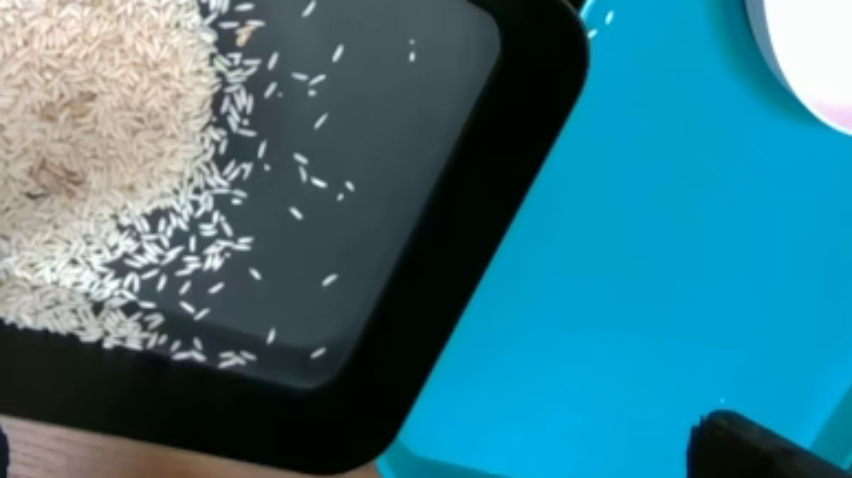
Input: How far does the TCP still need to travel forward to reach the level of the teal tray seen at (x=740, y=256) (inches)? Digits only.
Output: 8.8
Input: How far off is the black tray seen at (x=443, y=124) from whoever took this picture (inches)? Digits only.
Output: 10.7
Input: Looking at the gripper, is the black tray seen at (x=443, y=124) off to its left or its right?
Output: right
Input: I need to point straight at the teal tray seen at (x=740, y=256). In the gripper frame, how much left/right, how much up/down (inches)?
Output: 7.4 right, then 4.3 down
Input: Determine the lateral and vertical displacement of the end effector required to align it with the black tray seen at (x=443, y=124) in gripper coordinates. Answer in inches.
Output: 1.4 right, then 1.1 down
